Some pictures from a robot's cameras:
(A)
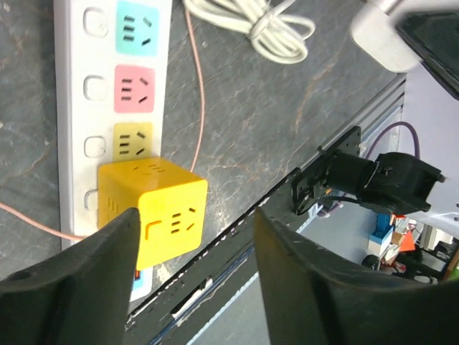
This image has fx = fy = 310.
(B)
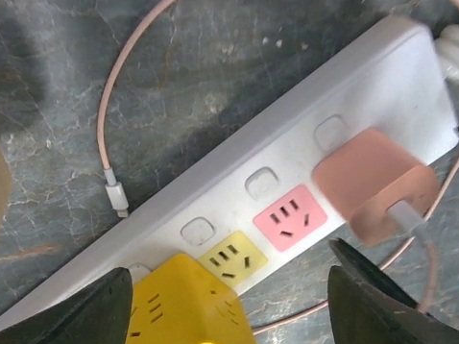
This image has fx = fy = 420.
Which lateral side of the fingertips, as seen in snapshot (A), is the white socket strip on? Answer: Left.
